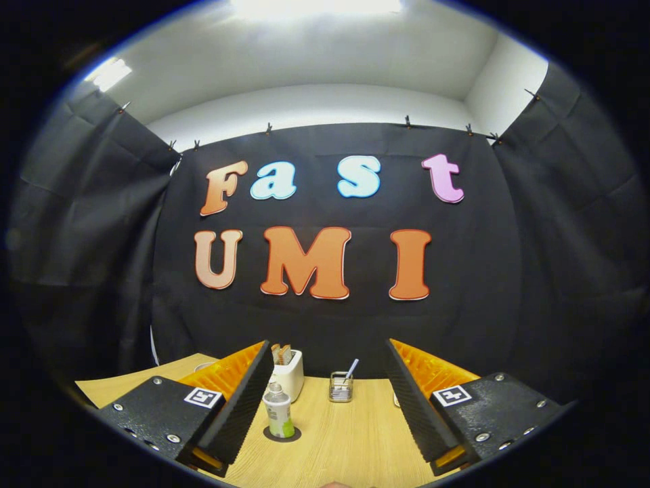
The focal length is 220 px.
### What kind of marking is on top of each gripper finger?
Each finger has a square black-and-white marker on it.

### Pixel <215, 219> is less than 80 inches from camera, true? Reply YES or NO.
YES

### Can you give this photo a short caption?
A fisheye view from a gripper shows a wooden table in front of a black curtain with colourful letters on it.

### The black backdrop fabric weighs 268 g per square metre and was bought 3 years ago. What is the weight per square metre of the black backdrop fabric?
The black backdrop fabric weighs 268 g per square metre.

### how far away is the white holder located at <290, 373> from the camera in this shot
I need it in inches.
20.1 inches

### Does pixel <495, 370> or pixel <170, 163> sit farther from the camera?
Pixel <170, 163>

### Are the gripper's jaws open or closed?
The jaws are open, with a wide gap between them.

### I wonder if pixel <411, 176> is further away from the camera than pixel <420, 265>. Reply YES or NO.
YES

